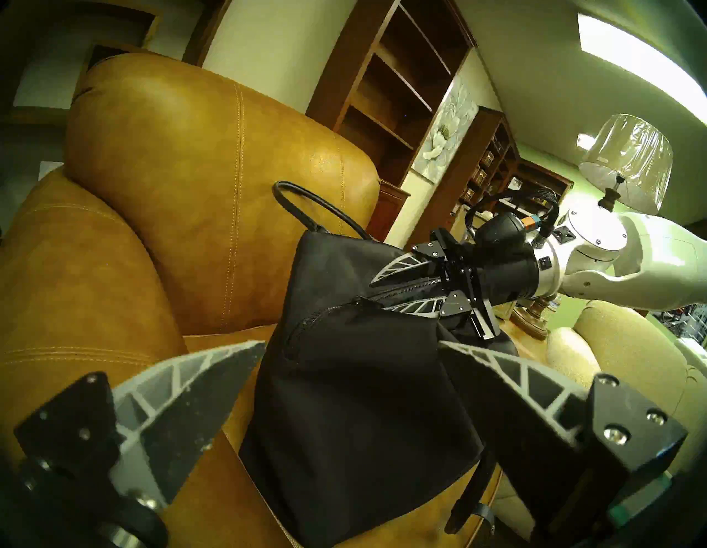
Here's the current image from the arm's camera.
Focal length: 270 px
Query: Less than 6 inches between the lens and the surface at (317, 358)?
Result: no
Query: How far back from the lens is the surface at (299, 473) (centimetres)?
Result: 23.8 centimetres
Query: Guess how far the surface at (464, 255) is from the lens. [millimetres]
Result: 279 millimetres
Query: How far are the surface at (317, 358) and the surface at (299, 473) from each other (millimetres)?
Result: 121 millimetres
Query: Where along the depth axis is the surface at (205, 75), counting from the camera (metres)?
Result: 0.438 metres
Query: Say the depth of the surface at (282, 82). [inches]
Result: 54.8 inches
